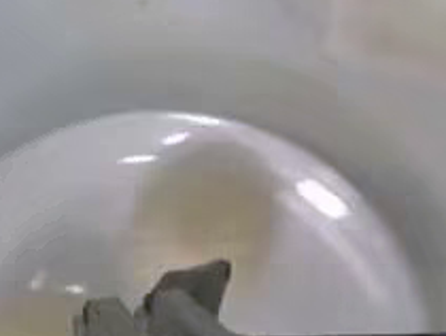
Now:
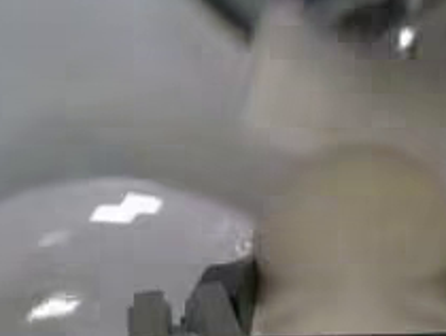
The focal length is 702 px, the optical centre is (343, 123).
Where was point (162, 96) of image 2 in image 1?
[225, 31]
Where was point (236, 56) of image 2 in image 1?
out of view
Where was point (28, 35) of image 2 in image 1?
out of view
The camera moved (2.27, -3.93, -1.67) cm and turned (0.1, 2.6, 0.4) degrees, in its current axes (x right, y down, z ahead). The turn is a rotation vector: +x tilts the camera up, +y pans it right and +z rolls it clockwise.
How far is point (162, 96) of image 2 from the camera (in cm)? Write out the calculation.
Same point in image 1: (225, 31)
Lens distortion: small
Corrected for the turn = (225, 31) rotated by (-0.1, -2.6, -0.4) degrees = (191, 32)
Disparity in y = 32 - 96 = -64 px
Pixels from centre = 32 - 123 = -91 px
Depth = (focal length × move down - pixels from centre × move ahead) / disparity = (702 × (-3.93) - (-91) × (-1.67)) / (-64) = (-2758.86 - 151.97) / (-64) = -2910.83 / (-64) = 45.5 cm
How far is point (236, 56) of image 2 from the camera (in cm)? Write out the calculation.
Same point in image 1: out of view, so can't triangulate
Estimated depth ≈ 46.6 cm
